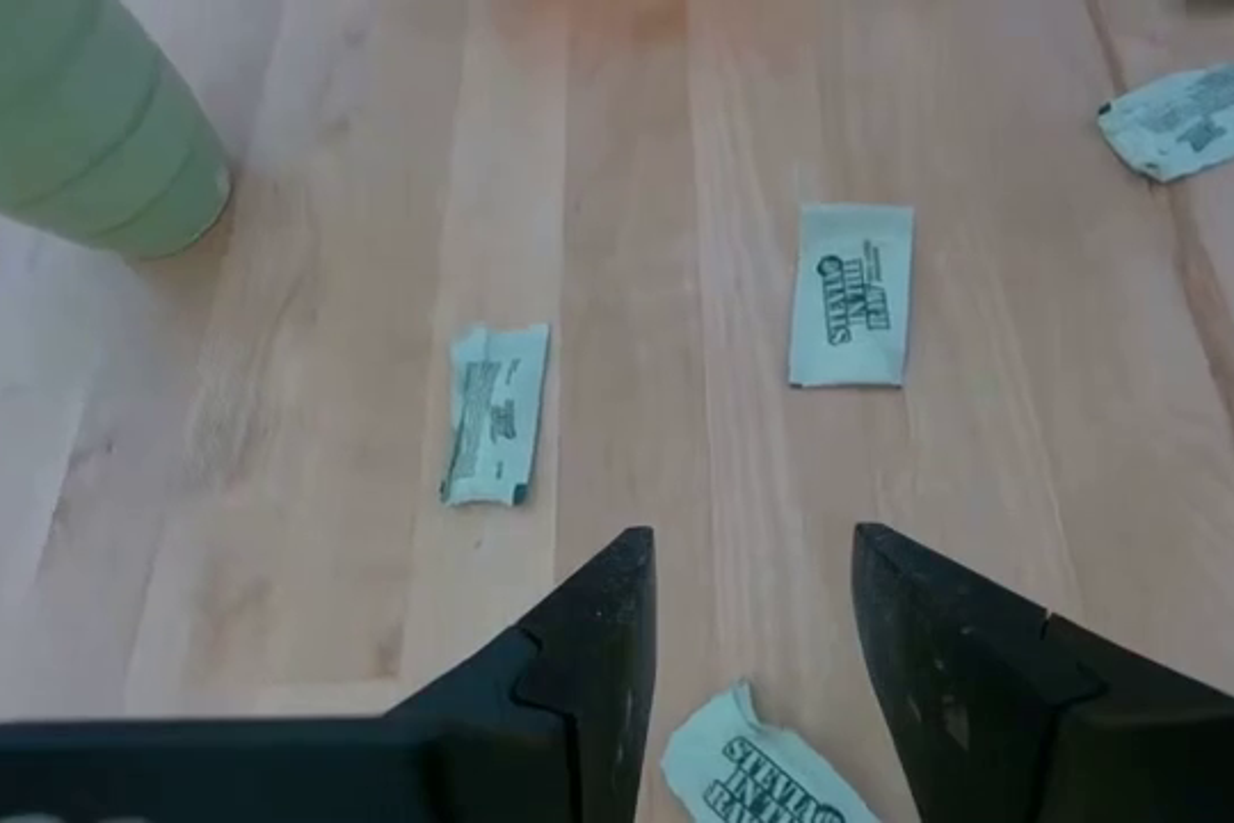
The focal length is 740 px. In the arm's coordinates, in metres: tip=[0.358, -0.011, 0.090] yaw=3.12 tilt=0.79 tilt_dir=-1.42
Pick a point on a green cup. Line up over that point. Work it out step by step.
Green cup: at (83, 147)
Spot straight below the gripper: (779, 637)
Error right in the picture ≈ -0.214 m
Error up in the picture ≈ 0.150 m
Picture right, in the arm's axes = (cos(yaw), sin(yaw)) = (cos(3.12), sin(3.12)) = (-1.000, 0.022)
Picture up, in the arm's axes = (-sin(yaw), cos(yaw)) = (-0.022, -1.000)
Move = error right * picture right + error up * picture up = -0.214 * (-1.000, 0.022) + 0.150 * (-0.022, -1.000) = (0.211, -0.155) m
New position = tip + move = (0.358, -0.011) + (0.211, -0.155) = (0.569, -0.166) m
Distance to move = sqrt(0.211^2 + (-0.155)^2) = 0.262 m
Lined up before the move (within 0.02 m)? 0.262 >= 0.02, so no
